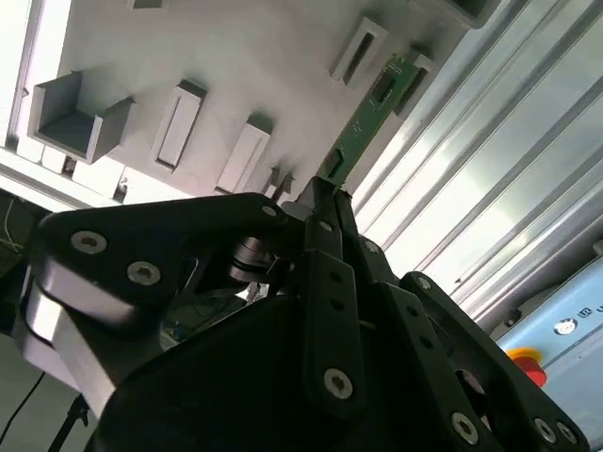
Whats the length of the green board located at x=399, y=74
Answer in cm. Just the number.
5.7
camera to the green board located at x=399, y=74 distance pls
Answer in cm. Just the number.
15.1
